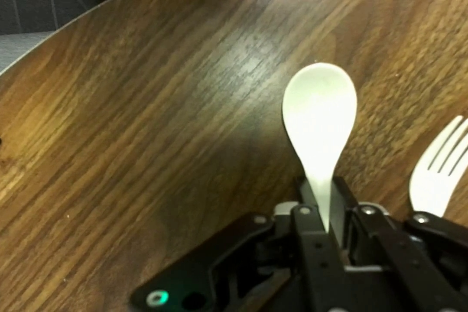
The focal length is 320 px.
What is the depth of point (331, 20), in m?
0.17
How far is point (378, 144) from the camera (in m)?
0.17
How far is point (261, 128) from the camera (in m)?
0.17
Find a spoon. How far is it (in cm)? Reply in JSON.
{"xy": [319, 102], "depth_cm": 16.9}
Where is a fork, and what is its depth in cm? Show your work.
Location: (443, 164)
Edge pixels: (425, 150), (463, 173)
Span in pixels = sqrt((463 - 425)**2 + (173 - 150)**2) = 44 px
Real span ~ 2.4 cm
Distance from the camera = focal length * real span / span in pixels = 320 * 2.4 / 44 = 17.5 cm
